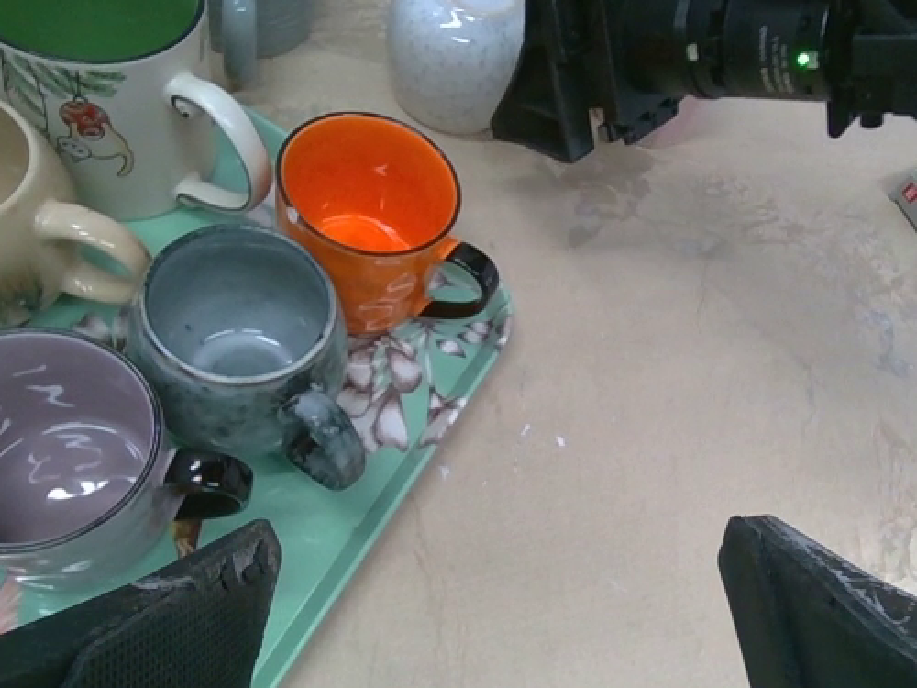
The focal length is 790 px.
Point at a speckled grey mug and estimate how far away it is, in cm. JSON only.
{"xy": [235, 342], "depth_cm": 40.5}
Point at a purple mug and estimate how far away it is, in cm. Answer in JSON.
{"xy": [30, 465], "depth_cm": 34.2}
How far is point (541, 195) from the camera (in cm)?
53.2
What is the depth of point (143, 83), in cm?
35.0
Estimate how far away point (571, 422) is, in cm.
46.7
